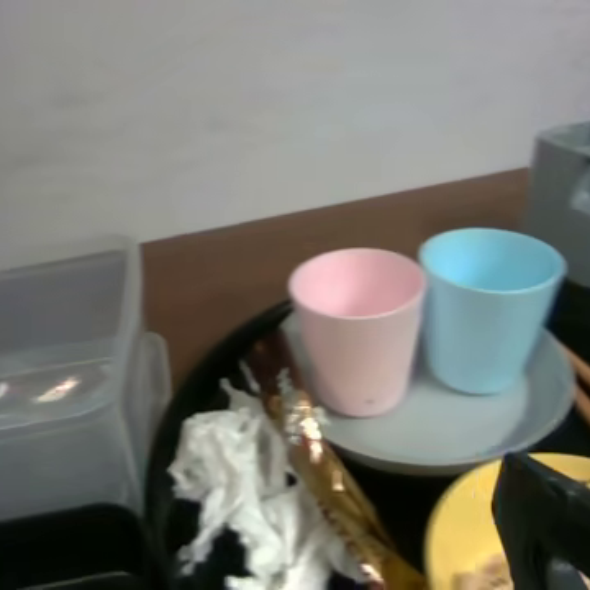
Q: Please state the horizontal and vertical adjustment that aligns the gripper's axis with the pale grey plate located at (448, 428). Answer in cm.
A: 12.3 cm to the right / 13.7 cm down.
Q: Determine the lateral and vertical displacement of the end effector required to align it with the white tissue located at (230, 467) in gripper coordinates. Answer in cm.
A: 0.5 cm to the left / 12.6 cm down.
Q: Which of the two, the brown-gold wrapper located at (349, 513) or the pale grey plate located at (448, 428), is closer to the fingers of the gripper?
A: The brown-gold wrapper.
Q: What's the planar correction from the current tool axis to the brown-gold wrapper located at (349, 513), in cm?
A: 5.0 cm to the right / 12.4 cm down.
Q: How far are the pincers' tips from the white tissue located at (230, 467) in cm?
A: 18.5 cm.
